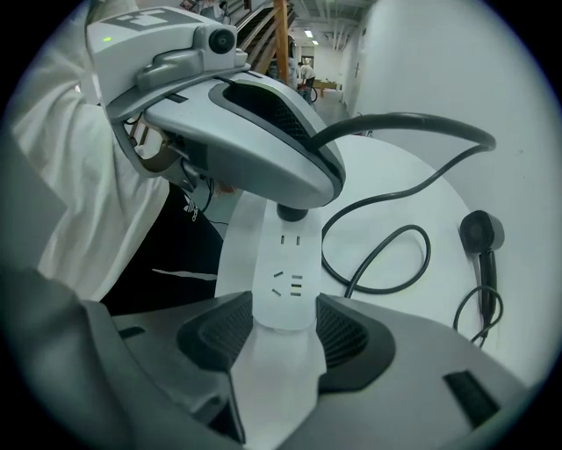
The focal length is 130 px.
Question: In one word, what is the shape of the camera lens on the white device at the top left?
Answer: Round

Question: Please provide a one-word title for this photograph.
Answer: Plugging

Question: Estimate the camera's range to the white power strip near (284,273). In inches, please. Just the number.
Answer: 3.6

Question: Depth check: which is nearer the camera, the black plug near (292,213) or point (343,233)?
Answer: black plug near (292,213)

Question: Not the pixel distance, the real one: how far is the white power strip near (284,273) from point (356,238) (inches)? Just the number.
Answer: 4.5

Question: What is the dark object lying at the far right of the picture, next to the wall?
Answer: A black hair dryer

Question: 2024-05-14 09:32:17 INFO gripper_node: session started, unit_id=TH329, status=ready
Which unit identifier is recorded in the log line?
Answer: TH329

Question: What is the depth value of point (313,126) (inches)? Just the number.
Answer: 3.6

